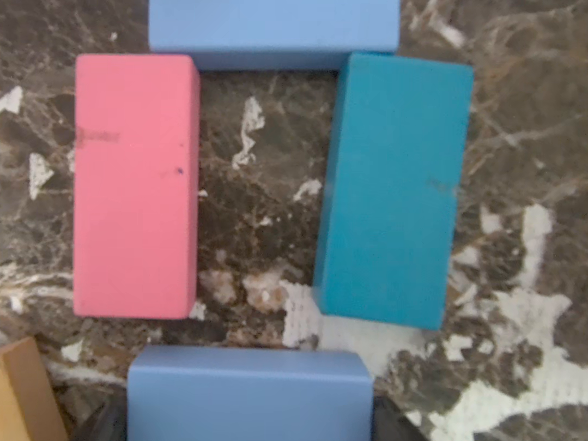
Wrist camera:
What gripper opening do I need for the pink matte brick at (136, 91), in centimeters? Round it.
3 cm.
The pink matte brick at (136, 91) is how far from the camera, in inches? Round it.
4 in.
